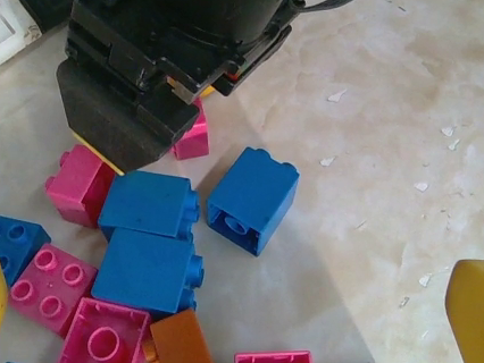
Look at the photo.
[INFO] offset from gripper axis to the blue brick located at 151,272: 3.2 cm left, 7.6 cm down
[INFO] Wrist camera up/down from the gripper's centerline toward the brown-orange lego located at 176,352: down
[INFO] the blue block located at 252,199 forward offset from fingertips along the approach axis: 11.0 cm
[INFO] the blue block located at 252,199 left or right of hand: right
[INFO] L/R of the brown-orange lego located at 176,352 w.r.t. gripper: left
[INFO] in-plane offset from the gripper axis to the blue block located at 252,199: 1.4 cm right, 5.9 cm down
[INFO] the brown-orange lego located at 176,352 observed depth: 17.6 cm
